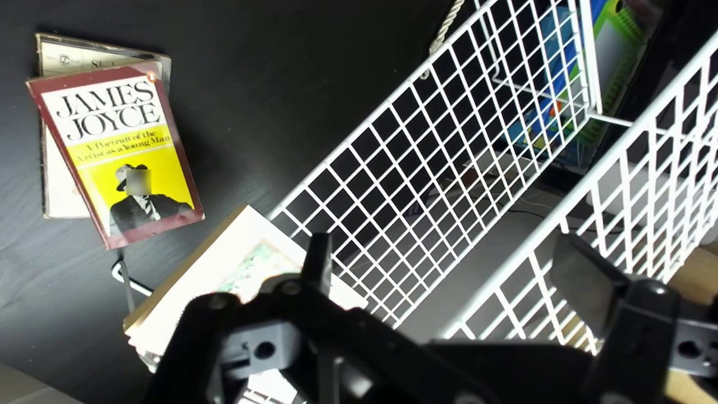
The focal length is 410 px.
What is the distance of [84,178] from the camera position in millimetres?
408

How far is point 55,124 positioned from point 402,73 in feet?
1.388

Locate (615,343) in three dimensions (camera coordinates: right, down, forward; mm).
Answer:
(53, 29, 86)

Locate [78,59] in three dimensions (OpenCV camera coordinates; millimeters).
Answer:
(-261, -133, 380)

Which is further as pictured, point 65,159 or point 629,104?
point 629,104

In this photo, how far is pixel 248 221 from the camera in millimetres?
334

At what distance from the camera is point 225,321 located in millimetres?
100

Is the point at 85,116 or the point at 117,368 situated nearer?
the point at 85,116

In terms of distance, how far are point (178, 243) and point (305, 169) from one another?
19.0 centimetres

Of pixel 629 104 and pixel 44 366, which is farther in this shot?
pixel 629 104

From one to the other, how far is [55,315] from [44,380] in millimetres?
93

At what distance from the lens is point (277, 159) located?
1.795ft

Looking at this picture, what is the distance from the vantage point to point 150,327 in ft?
1.047

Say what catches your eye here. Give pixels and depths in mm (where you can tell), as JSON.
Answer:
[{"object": "pale book", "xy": [58, 184], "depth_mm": 412}, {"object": "bottom shelf", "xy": [432, 163]}]

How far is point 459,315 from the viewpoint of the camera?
0.221 meters

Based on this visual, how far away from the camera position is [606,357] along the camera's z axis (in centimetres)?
8.1

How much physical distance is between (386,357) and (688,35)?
1.073 metres

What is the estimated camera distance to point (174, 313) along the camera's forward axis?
32.7cm
